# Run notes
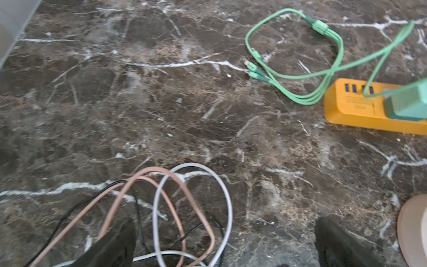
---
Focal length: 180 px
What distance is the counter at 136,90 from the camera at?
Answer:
About 10.9 inches
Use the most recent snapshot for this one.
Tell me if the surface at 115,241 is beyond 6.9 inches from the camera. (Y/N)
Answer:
N
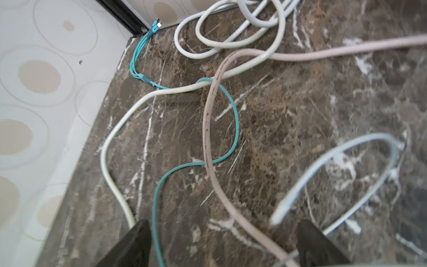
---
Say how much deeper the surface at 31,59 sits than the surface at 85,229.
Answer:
About 1.8 inches
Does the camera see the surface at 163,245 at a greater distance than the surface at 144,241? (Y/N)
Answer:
Y
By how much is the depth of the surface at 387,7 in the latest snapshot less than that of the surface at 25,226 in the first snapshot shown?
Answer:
2.6 inches
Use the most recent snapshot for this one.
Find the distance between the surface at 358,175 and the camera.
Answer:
About 5.6 inches
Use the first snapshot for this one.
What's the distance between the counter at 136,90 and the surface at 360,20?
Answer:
About 15.4 inches
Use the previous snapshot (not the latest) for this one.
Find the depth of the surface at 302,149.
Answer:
About 9.3 inches
